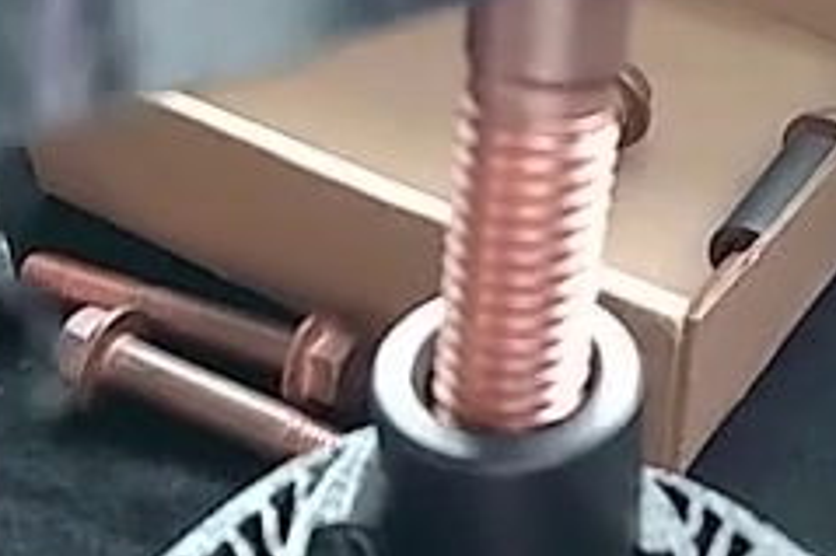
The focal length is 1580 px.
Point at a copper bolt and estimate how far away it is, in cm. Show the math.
Location: (99, 347)
Endpoints: (61, 342), (310, 416)
Apparent span = sqrt((310 - 61)^2 + (416 - 342)^2) = 260 px
Physical span: about 4.6 cm
Distance from the camera = focal length * physical span / apparent span = 1580 * 4.6 / 260 = 28.0 cm
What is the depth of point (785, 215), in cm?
28.7
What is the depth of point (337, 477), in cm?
12.4
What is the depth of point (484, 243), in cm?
10.3
